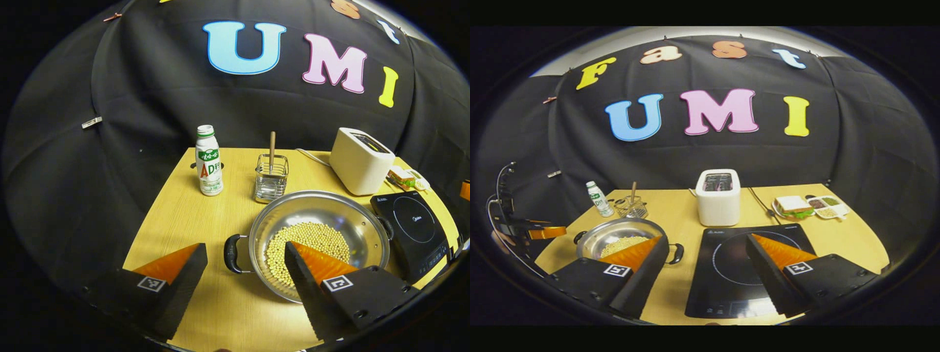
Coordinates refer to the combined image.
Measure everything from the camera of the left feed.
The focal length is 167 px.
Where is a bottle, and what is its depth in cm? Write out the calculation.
Location: (209, 163)
Edge pixels: (195, 162), (220, 158)
Apparent size = √((220 − 195)² + (162 − 158)²) = 25 px
Actual size ≈ 5.6 cm
Depth = focal length × actual size / apparent size = 167 × 5.6 / 25 = 37.4 cm
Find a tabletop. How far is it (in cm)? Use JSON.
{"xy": [183, 213], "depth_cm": 35.8}
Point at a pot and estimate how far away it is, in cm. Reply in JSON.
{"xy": [317, 239], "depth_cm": 29.3}
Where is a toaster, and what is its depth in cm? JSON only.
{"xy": [360, 159], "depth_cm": 39.4}
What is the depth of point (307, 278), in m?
0.079
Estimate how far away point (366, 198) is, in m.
0.425
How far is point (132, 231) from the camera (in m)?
0.582
